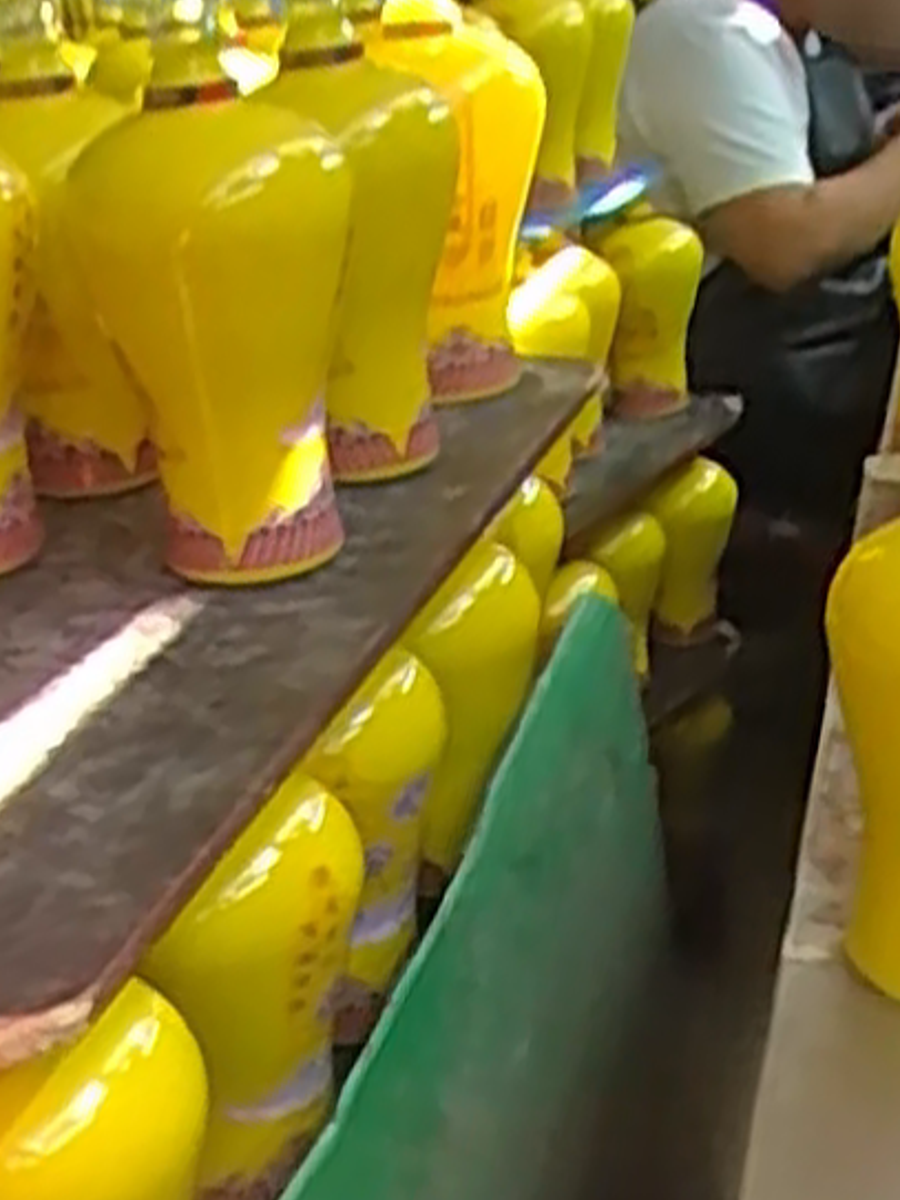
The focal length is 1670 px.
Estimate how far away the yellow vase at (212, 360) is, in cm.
58.4
